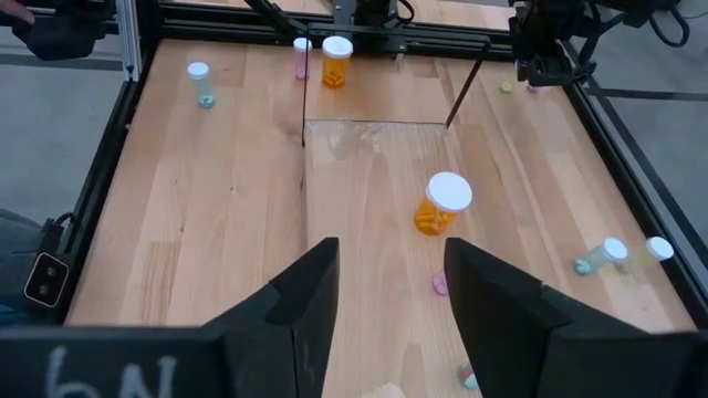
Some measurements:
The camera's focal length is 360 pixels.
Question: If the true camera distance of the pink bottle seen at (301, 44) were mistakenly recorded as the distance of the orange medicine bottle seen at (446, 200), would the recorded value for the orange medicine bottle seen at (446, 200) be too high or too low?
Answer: too high

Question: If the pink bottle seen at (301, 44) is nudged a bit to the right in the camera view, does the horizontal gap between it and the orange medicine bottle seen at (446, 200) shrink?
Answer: yes

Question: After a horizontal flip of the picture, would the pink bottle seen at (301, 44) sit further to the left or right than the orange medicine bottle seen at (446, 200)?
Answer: right

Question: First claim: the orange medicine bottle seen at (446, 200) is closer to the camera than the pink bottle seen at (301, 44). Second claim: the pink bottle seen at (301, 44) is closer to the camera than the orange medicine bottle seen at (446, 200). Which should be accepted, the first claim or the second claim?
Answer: the first claim

